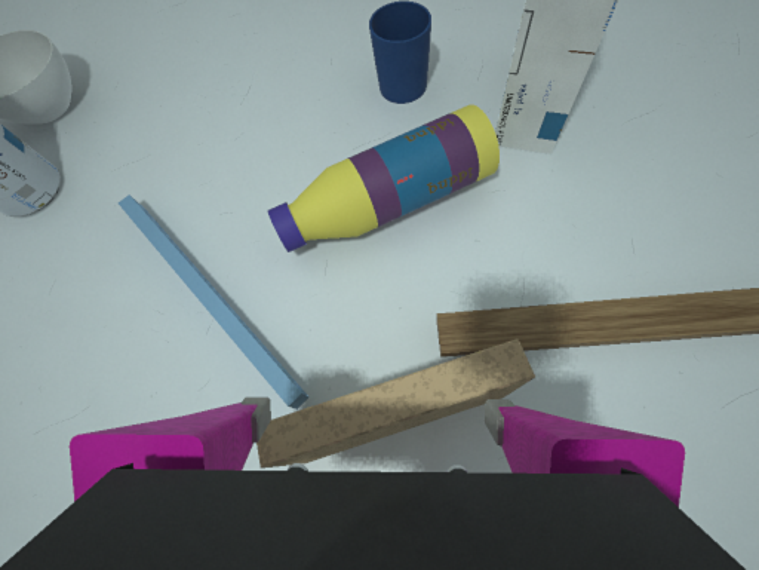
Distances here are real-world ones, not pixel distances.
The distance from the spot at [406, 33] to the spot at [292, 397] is 28.2 cm.
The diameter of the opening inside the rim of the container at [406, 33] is 4.1 cm.
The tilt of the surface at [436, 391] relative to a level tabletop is 0 deg.
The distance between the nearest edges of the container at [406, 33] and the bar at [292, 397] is 19.9 cm.
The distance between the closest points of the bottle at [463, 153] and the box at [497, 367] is 10.4 cm.
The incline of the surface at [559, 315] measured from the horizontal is 0 deg.
